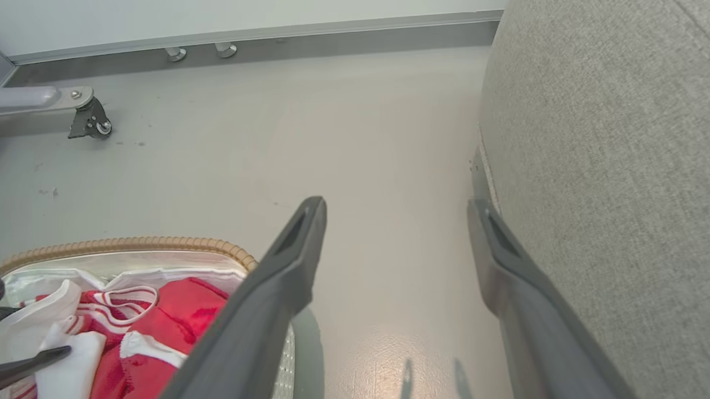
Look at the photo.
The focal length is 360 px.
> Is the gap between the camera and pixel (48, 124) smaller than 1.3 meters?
Yes.
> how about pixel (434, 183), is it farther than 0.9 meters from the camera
No.
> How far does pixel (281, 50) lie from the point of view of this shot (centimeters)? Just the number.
67.9
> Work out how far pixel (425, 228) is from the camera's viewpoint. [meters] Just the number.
0.455
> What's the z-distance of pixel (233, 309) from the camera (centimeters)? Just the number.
7.5
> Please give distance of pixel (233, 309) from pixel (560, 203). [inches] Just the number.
7.4
